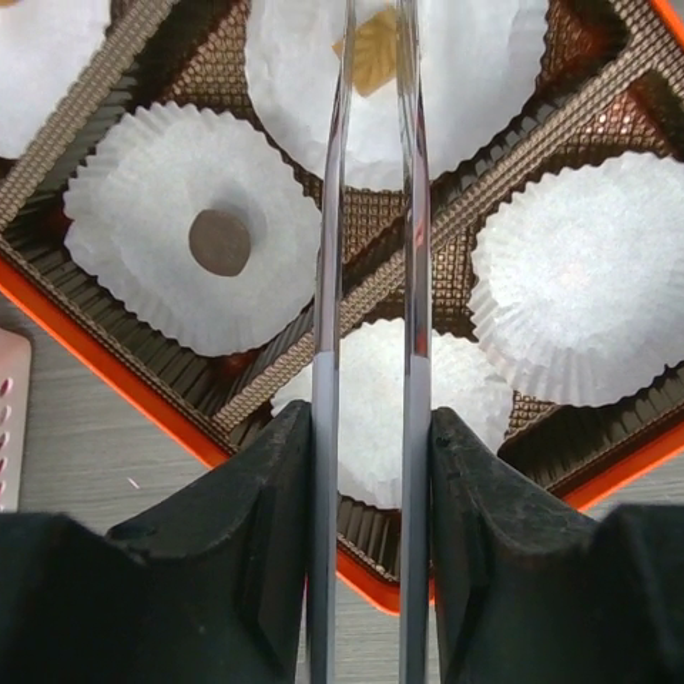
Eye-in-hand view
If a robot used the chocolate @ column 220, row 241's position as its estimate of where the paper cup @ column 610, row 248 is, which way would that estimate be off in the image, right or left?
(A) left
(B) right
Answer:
(A) left
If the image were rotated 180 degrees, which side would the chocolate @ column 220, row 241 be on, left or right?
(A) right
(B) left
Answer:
(A) right
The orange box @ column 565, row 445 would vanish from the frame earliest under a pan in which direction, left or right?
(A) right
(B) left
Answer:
(B) left
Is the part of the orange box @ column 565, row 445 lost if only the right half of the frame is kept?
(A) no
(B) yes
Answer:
(A) no
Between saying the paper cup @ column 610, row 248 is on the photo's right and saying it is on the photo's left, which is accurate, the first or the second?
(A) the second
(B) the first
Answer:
(B) the first
